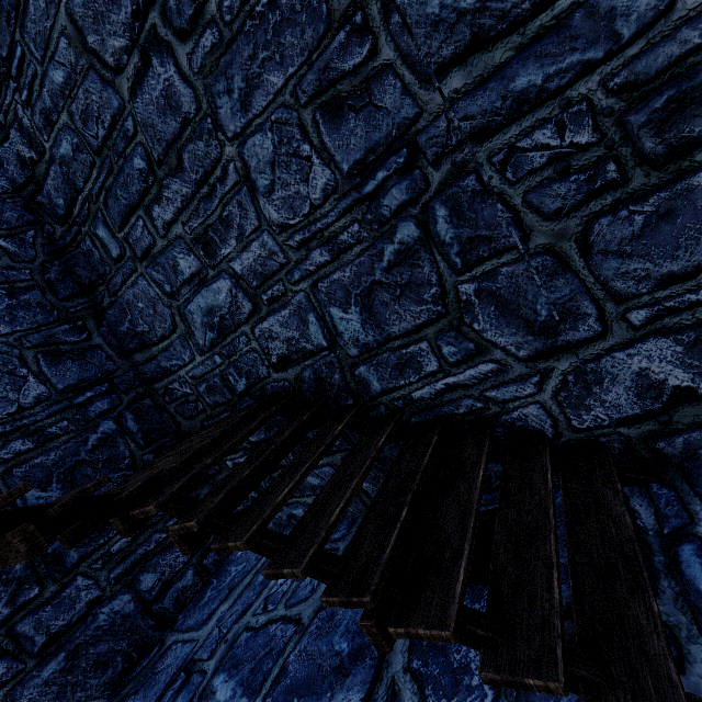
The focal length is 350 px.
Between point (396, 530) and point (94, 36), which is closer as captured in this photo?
point (396, 530)

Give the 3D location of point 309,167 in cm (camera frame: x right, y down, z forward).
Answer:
(-33, -147, 281)

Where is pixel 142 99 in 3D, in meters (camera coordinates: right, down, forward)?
(-1.95, -2.35, 3.28)

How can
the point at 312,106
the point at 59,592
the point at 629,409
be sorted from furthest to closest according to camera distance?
the point at 59,592
the point at 312,106
the point at 629,409

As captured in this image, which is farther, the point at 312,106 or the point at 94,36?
the point at 94,36

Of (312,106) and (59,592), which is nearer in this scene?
(312,106)

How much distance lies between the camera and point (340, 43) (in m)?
2.40

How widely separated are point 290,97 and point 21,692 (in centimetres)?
550

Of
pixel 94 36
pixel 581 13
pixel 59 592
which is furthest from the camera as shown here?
pixel 59 592

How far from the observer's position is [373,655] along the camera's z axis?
2.36 meters

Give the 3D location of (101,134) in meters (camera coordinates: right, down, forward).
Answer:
(-2.60, -2.25, 3.65)

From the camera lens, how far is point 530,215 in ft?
7.49

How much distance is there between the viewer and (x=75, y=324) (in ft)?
14.7

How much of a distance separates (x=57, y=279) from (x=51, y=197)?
1004 millimetres

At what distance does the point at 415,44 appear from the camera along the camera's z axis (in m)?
2.22

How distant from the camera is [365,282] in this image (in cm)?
296

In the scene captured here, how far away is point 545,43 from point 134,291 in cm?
456

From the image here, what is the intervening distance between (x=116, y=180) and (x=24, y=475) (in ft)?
10.6

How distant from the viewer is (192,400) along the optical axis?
4629 mm

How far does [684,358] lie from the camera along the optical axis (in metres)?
2.20

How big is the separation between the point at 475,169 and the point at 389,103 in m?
0.75

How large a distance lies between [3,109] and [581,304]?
21.3 feet

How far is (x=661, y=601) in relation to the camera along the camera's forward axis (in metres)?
1.78
